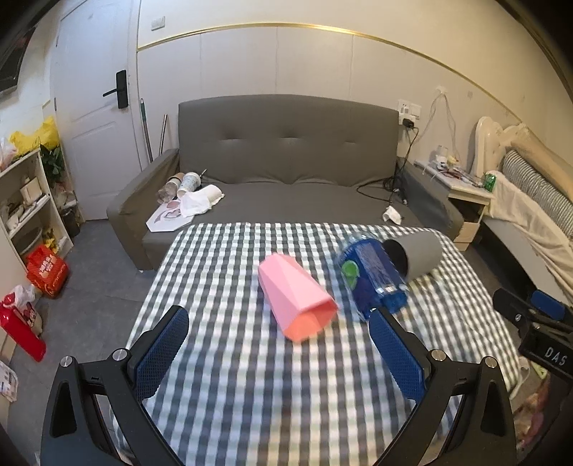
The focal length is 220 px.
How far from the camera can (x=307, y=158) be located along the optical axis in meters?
1.022

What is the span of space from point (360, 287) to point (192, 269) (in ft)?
0.784

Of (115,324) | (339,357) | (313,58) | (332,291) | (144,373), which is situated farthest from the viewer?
(313,58)

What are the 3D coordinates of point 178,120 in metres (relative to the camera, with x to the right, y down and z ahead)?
(-0.511, -0.639, 0.917)

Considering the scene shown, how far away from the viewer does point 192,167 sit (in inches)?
40.74

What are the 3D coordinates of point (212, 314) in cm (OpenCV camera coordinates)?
(-8.3, 8.6, 25.8)

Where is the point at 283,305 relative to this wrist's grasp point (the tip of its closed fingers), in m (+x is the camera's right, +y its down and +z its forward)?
(0.005, 0.026, 0.088)

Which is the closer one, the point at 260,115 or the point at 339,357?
the point at 339,357

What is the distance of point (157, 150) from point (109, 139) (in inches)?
16.04

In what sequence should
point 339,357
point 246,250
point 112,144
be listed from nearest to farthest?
point 339,357, point 246,250, point 112,144

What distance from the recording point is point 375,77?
84.8 cm

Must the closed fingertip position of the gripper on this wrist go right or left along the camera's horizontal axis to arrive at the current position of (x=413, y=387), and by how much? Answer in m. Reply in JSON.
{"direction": "right", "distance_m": 0.051}

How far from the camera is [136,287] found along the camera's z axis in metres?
0.904

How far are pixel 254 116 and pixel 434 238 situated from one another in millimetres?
951

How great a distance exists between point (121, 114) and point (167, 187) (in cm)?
69.9

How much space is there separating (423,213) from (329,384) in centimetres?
93.2

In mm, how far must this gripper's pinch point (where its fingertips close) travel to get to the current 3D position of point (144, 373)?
87

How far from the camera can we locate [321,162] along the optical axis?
40.61 inches

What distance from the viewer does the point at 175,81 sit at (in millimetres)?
850

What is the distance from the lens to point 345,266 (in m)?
0.278

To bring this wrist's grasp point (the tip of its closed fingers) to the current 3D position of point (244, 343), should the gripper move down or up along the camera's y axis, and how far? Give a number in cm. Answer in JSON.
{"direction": "down", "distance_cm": 7.6}

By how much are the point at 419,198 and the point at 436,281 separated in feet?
2.445

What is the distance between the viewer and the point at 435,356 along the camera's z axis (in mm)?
61

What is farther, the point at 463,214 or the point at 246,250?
the point at 463,214

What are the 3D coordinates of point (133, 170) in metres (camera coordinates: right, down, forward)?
(-0.953, -0.494, 1.160)

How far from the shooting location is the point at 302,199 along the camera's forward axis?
0.937m
